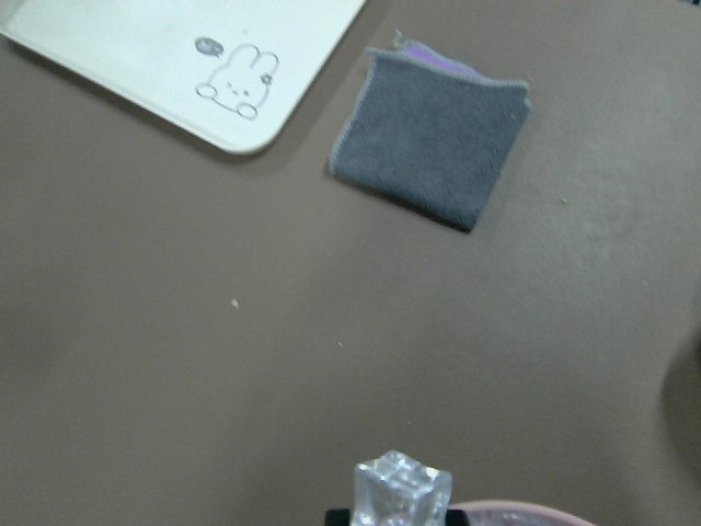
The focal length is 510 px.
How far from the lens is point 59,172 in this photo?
1.368 feet

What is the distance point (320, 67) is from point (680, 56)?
0.293 m

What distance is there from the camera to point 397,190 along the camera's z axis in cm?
37.9

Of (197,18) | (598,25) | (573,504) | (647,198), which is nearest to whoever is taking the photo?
(573,504)

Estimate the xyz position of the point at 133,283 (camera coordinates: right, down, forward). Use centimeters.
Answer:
(-16.6, 1.7, 38.4)

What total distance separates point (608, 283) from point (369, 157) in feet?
0.641

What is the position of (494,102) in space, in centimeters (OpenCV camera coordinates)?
(11.1, -12.4, 39.5)

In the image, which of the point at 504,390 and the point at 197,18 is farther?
the point at 197,18

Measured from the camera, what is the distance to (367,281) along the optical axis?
1.219ft

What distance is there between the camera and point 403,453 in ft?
1.099

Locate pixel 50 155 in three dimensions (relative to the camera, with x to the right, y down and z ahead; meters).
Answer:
(-0.252, -0.089, 0.423)

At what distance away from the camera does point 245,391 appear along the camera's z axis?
0.354 m

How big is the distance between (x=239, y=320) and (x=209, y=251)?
6.0cm

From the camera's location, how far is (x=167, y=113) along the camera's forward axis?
1.380 ft

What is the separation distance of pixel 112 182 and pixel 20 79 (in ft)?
0.477

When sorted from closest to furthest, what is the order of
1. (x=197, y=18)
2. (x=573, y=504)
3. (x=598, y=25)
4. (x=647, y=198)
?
1. (x=573, y=504)
2. (x=647, y=198)
3. (x=598, y=25)
4. (x=197, y=18)

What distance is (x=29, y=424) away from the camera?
357 mm

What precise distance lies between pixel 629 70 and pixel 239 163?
32.3cm

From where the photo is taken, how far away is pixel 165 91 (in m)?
0.430

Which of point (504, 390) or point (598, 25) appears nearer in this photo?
point (504, 390)

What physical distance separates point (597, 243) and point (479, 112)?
0.133 m

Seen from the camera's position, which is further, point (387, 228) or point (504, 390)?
point (387, 228)

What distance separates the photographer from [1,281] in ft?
1.286
